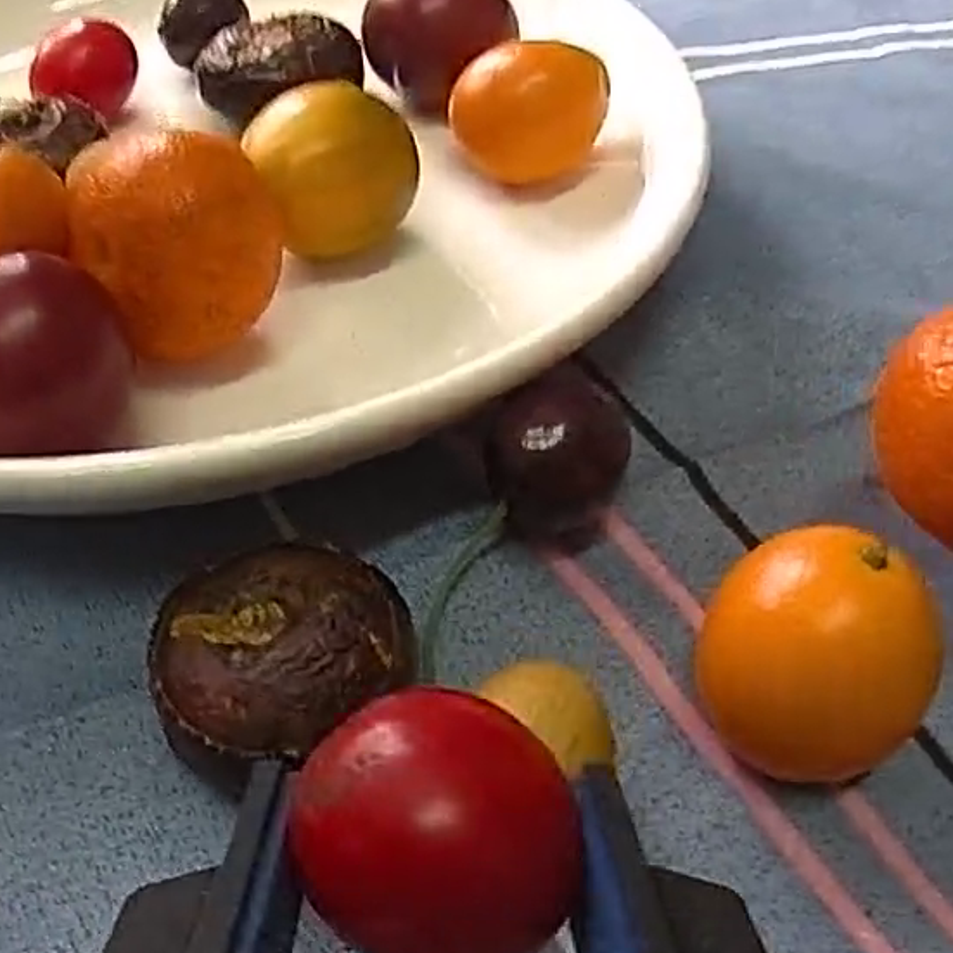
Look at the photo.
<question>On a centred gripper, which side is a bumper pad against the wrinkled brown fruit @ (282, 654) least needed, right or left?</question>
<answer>Right</answer>
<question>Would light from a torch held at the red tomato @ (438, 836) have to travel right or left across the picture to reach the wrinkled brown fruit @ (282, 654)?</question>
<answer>Left</answer>
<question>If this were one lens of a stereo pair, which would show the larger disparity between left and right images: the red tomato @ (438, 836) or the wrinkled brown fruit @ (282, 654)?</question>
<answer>The red tomato</answer>
